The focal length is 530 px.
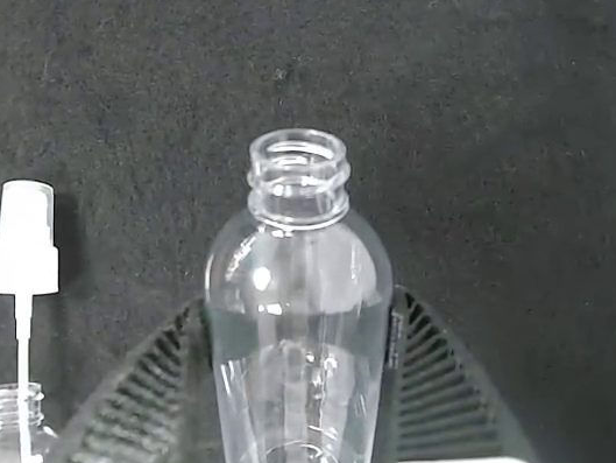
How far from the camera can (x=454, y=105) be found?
0.679 feet

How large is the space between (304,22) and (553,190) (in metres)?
0.117

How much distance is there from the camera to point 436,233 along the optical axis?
0.202 metres

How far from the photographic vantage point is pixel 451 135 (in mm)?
206

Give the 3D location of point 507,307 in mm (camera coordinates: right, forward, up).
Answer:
(75, 198, -28)

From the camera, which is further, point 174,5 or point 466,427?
point 174,5

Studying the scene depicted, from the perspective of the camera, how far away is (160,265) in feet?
0.680

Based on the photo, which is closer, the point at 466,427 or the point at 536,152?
the point at 466,427

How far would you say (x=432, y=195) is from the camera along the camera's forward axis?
0.204 m

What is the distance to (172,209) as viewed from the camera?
0.687ft

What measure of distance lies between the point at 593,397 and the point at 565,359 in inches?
0.65

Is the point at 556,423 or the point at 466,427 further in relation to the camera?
the point at 556,423

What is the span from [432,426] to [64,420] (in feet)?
0.543

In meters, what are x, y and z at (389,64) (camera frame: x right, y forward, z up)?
(0.032, 0.210, 0.066)

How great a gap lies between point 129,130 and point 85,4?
5.7cm

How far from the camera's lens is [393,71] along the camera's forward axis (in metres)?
0.210

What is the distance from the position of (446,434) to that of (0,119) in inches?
8.38

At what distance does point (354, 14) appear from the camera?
0.700ft

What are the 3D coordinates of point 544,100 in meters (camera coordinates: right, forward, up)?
(0.091, 0.205, 0.050)

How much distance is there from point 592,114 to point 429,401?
0.513 feet

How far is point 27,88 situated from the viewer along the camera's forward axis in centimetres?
21.9
